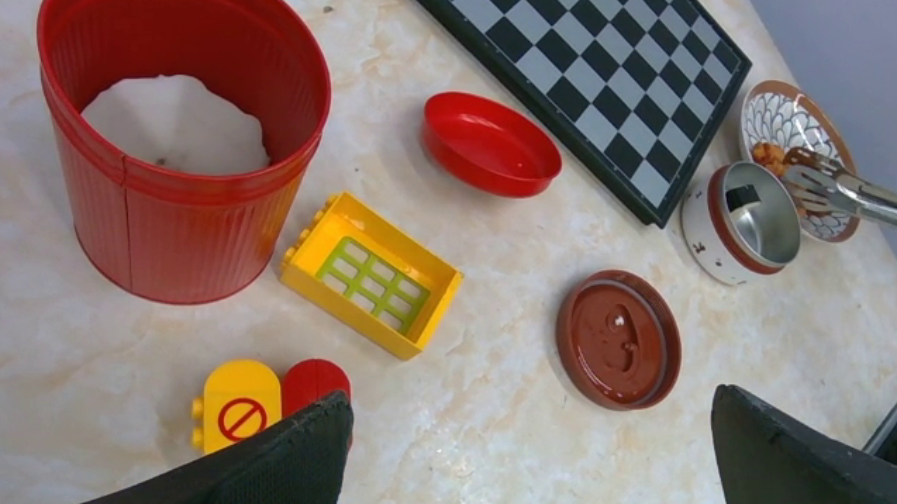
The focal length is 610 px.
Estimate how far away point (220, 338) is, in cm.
35.6
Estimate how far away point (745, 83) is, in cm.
73.6
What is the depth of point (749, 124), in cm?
69.0
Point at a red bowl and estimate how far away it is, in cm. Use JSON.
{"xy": [486, 128], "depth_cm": 49.8}
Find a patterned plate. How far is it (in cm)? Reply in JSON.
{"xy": [785, 121], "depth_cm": 73.2}
